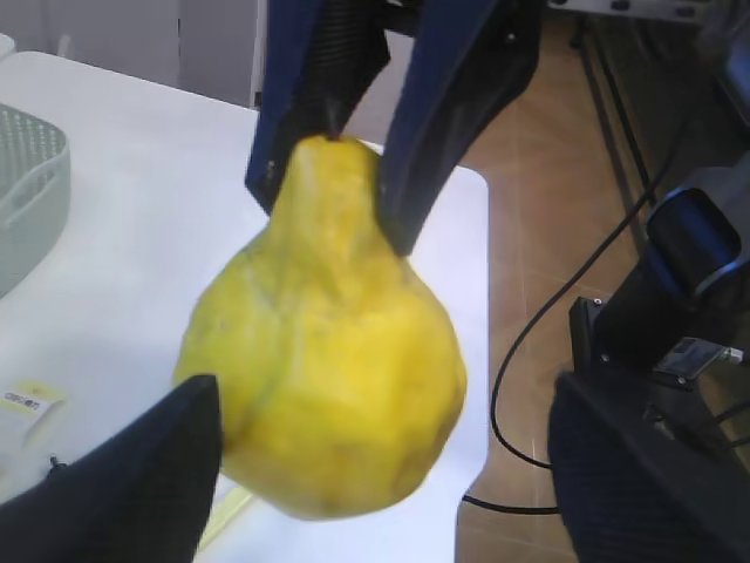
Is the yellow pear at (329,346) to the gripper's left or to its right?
left
